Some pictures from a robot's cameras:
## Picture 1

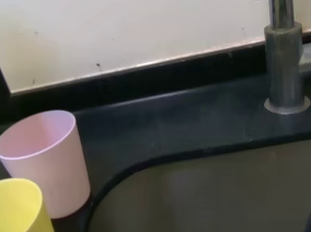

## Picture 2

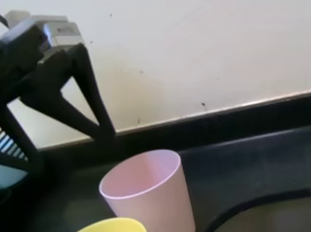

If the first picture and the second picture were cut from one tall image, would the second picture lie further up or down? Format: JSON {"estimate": "up"}
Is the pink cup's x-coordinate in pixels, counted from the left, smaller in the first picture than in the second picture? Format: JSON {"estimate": "yes"}
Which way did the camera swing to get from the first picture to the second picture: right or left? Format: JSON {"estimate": "left"}
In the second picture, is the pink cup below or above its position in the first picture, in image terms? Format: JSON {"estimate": "below"}
